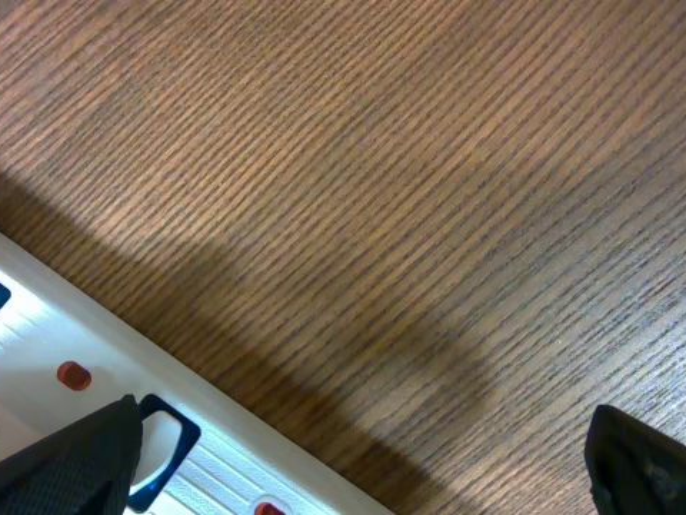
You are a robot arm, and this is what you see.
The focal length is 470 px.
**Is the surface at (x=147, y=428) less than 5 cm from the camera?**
No

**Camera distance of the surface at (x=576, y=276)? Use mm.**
118 mm

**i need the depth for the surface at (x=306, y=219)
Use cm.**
12.3 cm

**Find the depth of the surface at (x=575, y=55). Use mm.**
118 mm

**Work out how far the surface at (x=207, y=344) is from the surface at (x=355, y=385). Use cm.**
4.1 cm

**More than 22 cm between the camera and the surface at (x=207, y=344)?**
No

